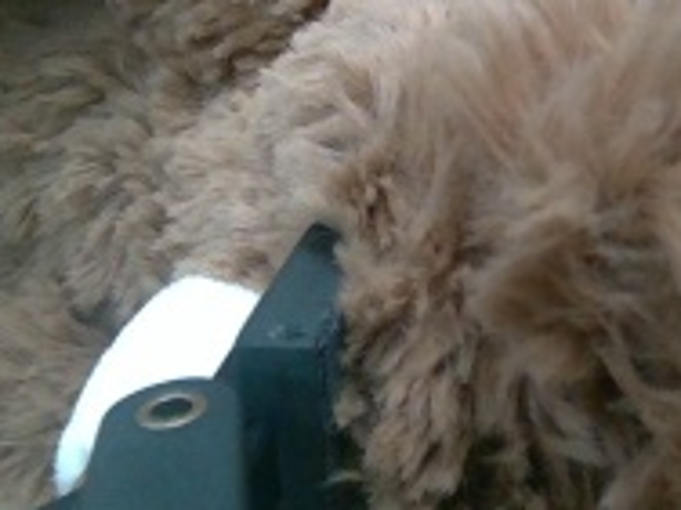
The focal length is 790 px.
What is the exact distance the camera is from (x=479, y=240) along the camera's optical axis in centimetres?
7.7

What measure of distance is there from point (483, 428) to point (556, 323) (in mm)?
12

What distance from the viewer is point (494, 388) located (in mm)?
73

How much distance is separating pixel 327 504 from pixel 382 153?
3.6 centimetres

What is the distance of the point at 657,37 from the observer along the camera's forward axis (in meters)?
0.075

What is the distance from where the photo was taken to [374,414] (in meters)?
0.078

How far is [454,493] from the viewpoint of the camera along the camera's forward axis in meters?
0.075

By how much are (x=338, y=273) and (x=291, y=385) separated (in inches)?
0.53

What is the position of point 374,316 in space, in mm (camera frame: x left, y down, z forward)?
(-4, 6, 78)

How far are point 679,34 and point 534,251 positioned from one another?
0.028 meters

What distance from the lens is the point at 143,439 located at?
73mm

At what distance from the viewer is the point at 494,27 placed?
8.3 centimetres

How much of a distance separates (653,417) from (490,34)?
43 millimetres

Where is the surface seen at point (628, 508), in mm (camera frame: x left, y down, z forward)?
(-25, 22, 66)

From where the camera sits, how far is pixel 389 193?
84 mm

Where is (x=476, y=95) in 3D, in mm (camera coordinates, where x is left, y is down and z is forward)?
(-14, -17, 81)

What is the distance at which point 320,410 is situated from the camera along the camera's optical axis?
7.7 cm
